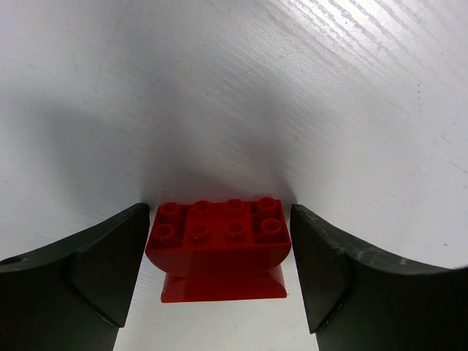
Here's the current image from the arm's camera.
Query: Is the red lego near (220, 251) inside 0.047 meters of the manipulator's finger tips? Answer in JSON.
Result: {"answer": true}
